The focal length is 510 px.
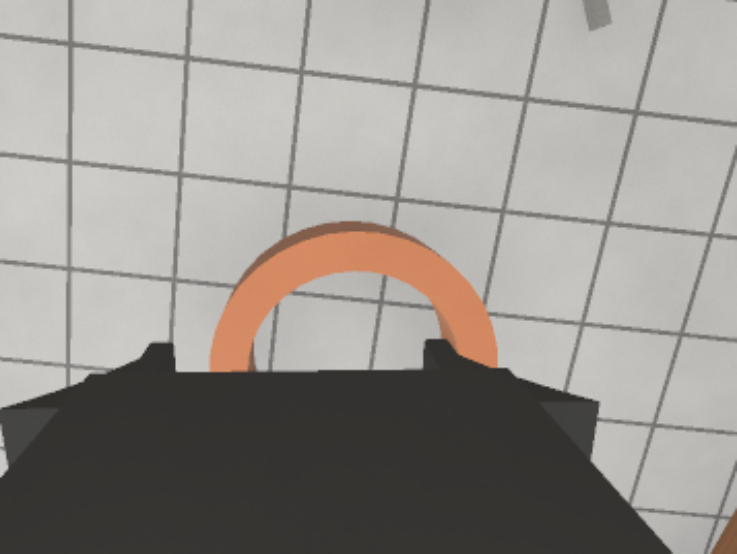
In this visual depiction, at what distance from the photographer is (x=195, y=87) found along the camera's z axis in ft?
0.574

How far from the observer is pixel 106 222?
182mm

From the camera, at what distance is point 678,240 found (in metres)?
0.216

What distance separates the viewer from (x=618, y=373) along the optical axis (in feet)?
0.746

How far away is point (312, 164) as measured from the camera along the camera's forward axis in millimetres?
188

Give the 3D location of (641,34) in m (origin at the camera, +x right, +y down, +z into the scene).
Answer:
(0.093, -0.086, 0.193)

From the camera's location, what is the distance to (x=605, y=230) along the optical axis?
211 mm

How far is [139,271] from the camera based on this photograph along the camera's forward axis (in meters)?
0.189

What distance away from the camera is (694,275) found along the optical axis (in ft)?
0.724

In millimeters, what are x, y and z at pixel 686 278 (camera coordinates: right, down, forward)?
(122, 0, 220)

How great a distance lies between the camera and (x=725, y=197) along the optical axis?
214mm

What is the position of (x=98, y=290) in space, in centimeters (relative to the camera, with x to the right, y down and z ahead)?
(-10.7, 0.5, 18.8)
